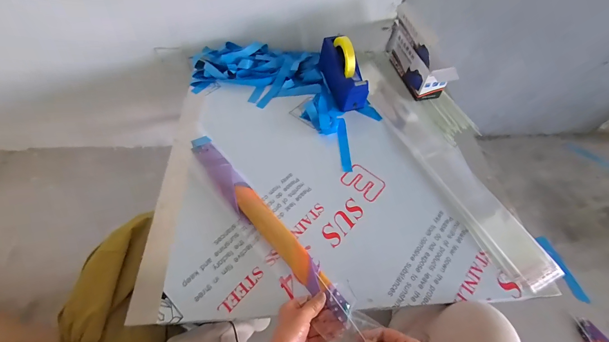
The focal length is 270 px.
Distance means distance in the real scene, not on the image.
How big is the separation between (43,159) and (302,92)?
1.085m

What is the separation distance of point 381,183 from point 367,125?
0.188m

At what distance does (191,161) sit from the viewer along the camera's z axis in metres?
0.632

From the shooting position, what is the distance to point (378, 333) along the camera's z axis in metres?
0.412

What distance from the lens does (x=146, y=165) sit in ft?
3.816

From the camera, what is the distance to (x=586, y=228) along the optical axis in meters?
1.004

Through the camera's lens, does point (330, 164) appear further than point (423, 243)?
Yes

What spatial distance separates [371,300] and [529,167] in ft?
3.605

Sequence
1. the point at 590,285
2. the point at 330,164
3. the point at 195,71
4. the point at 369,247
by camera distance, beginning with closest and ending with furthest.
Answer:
the point at 369,247 → the point at 330,164 → the point at 195,71 → the point at 590,285

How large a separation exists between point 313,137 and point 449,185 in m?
0.338

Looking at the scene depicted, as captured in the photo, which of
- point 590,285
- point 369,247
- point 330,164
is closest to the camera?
point 369,247

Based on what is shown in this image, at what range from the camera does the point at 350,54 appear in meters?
0.696

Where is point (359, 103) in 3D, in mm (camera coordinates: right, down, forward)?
(147, -183, 734)

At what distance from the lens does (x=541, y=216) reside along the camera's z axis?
1044 mm

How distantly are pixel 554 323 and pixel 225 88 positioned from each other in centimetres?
122.1

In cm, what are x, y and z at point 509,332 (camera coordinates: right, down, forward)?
(31.9, 25.1, 42.4)

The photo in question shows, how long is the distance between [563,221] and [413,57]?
876mm

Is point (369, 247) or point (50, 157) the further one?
point (50, 157)

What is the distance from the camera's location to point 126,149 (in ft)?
3.852

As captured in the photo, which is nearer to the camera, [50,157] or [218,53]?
[218,53]

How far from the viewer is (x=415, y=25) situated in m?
0.707

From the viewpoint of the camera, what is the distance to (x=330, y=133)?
2.282 feet

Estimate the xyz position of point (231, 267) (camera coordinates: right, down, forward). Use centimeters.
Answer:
(-13.8, 18.2, 51.2)
